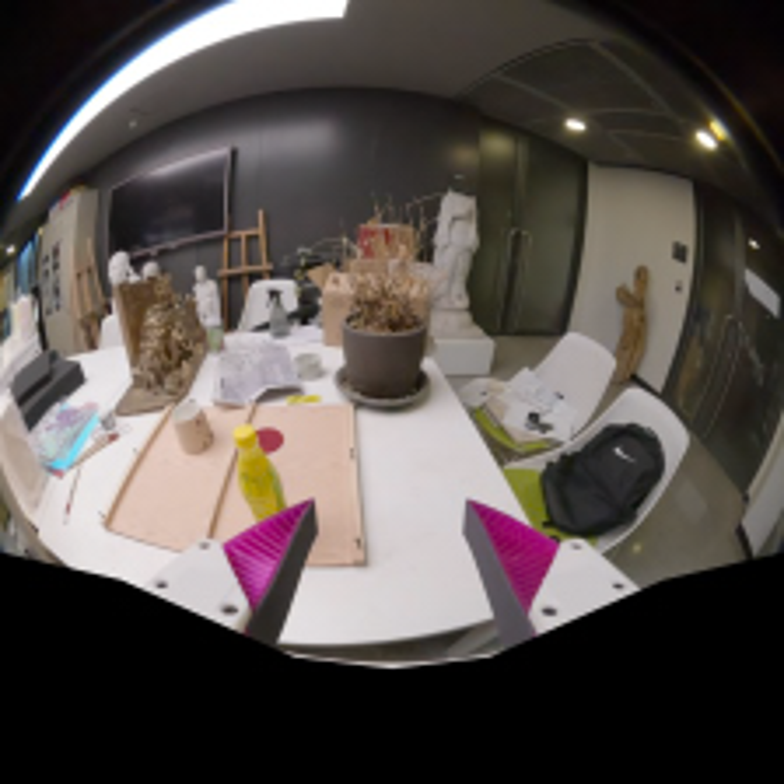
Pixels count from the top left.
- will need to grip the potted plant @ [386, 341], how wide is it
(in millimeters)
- 201 mm
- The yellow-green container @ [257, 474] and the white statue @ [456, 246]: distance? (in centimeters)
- 238.6 cm
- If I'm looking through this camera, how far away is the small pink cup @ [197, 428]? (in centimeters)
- 59.0 cm
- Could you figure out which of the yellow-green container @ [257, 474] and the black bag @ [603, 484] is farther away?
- the black bag
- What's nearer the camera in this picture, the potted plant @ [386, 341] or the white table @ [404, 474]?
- the white table
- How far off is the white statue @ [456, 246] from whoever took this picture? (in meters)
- 2.254 m
